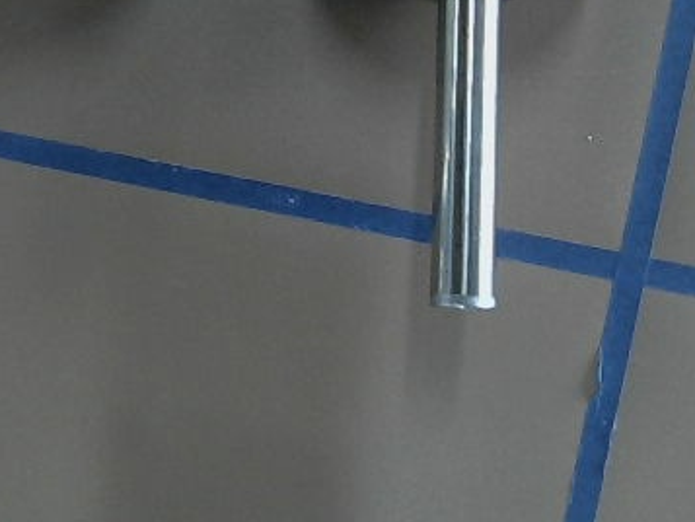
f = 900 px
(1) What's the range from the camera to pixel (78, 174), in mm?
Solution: 317mm
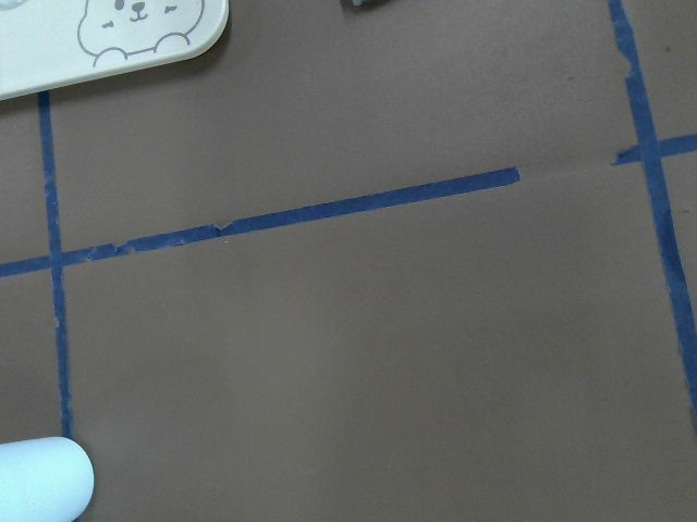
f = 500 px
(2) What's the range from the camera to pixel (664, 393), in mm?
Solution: 276mm
